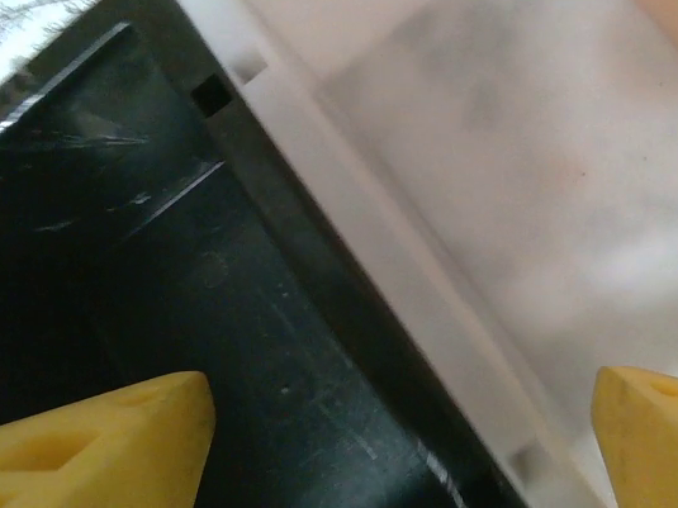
fingers to the black bin at (128,281) forward along the gripper's pointing direction: 8 cm.
end effector to the white bin at (532,142) axial: 9 cm.
sideways offset of the white bin at (532,142) from fingertips: 4 cm to the right.
Hand cam up/down from the gripper axis for the white bin at (532,142): Up.
the black bin at (128,281) left/right of gripper: Left.
